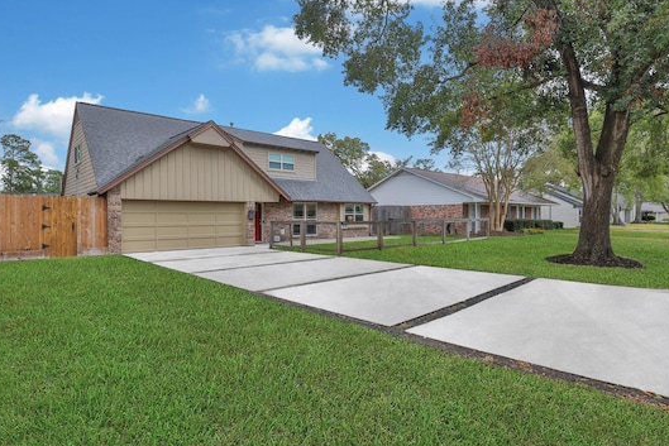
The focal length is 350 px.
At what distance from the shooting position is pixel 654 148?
45.5 feet

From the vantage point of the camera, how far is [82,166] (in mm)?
14250

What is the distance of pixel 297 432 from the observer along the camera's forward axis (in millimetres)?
2139

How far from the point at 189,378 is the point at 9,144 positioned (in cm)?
4497

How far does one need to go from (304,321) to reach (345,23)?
8377mm

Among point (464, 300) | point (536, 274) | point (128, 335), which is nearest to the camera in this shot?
point (128, 335)

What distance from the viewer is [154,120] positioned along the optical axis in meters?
16.6

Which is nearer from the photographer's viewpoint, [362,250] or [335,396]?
[335,396]

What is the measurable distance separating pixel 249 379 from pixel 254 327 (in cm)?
127

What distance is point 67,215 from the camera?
1122 cm

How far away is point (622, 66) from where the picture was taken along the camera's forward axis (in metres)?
7.94

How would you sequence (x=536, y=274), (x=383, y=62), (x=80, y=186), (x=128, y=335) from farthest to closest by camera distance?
(x=80, y=186), (x=383, y=62), (x=536, y=274), (x=128, y=335)

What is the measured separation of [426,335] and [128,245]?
11.3 meters

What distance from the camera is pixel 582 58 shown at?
30.2 feet

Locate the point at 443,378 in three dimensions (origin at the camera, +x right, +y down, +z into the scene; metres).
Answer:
(0.87, 1.23, 2.78)

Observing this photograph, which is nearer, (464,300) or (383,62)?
(464,300)

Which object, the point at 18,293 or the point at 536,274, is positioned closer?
the point at 18,293

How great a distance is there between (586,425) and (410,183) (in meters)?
23.6

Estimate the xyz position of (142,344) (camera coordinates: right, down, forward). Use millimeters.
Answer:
(-1877, 1192, 3592)

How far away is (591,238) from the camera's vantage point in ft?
30.7

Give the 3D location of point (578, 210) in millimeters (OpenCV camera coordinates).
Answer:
(26668, -1376, 37426)

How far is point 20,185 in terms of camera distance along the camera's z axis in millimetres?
35709

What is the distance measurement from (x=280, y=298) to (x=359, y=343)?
226 cm
